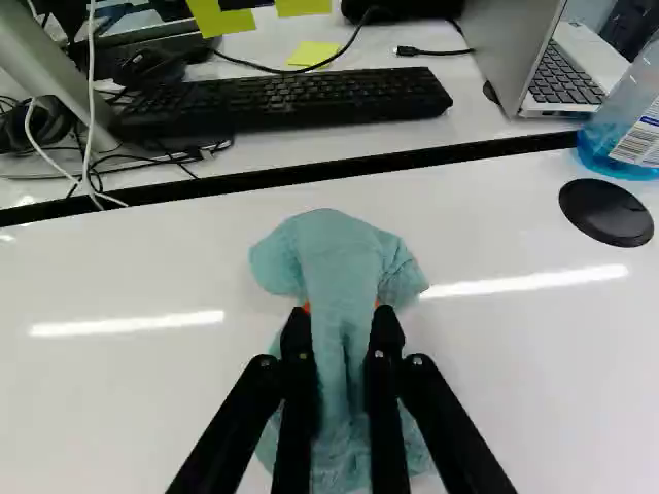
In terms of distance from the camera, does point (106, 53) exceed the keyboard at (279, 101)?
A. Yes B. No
A
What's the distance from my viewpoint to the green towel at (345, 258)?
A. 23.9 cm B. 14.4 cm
B
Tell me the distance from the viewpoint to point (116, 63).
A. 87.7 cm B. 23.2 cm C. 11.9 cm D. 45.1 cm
D
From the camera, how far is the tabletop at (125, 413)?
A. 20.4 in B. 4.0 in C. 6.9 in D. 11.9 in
C
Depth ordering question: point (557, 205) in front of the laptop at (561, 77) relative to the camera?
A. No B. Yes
B
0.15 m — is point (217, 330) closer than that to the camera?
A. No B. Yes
A
